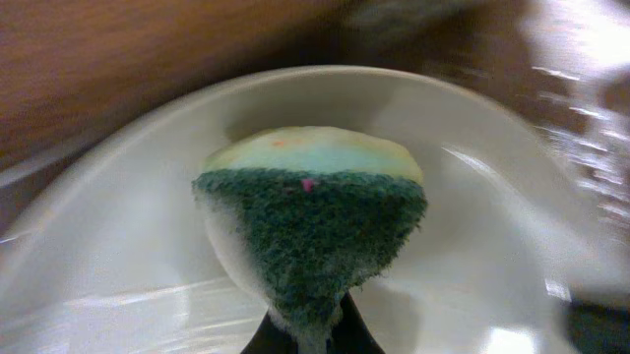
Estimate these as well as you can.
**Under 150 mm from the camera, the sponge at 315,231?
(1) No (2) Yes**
2

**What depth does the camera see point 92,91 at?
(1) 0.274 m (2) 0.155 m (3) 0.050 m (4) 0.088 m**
4

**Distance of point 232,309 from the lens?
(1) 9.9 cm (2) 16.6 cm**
1

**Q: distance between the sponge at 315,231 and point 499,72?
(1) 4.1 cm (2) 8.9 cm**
2

